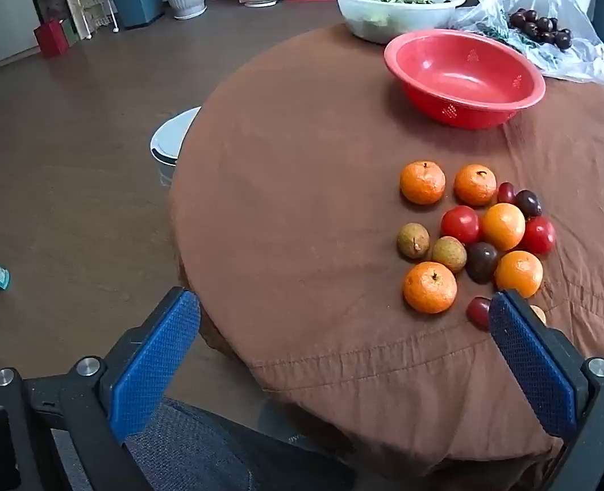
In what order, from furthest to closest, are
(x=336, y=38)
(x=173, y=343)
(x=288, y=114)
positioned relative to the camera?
(x=336, y=38) > (x=288, y=114) > (x=173, y=343)

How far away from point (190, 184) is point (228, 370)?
535 mm

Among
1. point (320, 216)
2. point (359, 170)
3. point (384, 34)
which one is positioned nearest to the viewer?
point (320, 216)

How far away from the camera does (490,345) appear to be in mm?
223

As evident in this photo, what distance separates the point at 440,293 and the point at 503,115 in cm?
22.1

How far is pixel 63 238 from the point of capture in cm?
98.9

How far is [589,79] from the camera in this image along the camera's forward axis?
0.325 m

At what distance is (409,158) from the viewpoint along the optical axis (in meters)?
0.337

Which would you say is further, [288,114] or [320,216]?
[288,114]

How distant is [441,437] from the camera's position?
0.639ft

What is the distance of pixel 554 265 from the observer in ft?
0.807

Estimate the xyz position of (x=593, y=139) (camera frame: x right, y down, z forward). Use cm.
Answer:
(37.4, -12.3, 32.2)

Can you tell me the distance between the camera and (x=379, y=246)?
28.5 centimetres

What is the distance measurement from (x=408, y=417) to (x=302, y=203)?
8.03 inches

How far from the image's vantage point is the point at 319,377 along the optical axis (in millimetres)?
233

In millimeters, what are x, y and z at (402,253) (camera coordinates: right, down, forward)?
(81, 8, 278)

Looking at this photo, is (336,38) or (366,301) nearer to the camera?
(366,301)

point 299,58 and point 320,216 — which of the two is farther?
point 299,58

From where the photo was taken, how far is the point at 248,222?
0.316 meters

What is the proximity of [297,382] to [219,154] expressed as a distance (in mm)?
255

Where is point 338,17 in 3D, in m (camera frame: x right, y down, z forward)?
(0.176, -1.240, 1.632)

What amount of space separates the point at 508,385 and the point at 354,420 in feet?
0.359

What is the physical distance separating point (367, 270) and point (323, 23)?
5.851 ft
